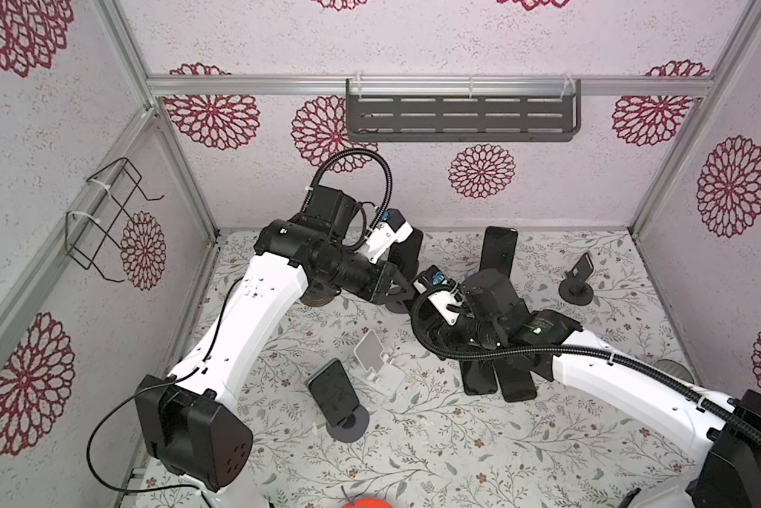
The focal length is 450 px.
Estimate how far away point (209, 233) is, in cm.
125.1
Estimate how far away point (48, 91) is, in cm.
70.7
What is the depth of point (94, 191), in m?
0.787
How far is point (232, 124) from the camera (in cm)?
103.4
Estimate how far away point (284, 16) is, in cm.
85.9
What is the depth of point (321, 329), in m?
1.041
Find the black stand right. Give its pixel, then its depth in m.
(576, 289), 1.075 m
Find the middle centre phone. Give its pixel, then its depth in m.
(512, 364), 0.600 m
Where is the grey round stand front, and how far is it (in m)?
(356, 422), 0.900 m
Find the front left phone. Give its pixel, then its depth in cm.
(332, 390), 102.3 cm
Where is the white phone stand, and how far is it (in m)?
(382, 371), 0.945 m
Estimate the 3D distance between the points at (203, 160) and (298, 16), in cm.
43.9
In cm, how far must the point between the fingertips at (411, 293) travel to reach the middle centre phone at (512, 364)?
22.0
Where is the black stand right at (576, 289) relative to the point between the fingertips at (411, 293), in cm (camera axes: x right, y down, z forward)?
39.7, 0.4, 32.1
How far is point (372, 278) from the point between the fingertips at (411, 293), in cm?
10.4
